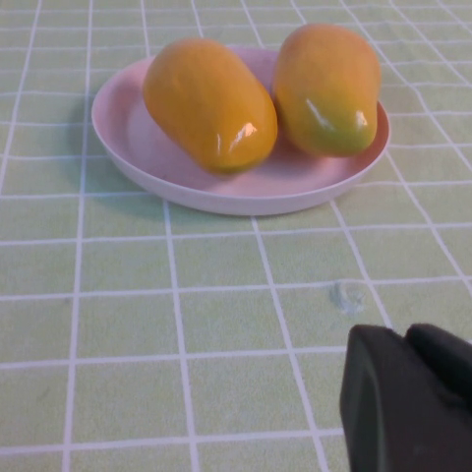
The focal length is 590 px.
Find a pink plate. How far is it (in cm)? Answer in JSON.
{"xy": [294, 181], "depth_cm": 35.5}
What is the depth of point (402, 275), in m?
0.299
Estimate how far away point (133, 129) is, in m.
0.399
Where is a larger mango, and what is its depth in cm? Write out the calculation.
Position in the image: (205, 98)
Endpoints: (176, 141), (249, 68)
Apparent size = sqrt((249 - 176)**2 + (141 - 68)**2) = 103 px
Physical size ~ 6.3 cm
Distance from the camera = focal length * physical size / apparent size = 590 * 6.3 / 103 = 36.1 cm
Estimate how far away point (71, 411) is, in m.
0.240
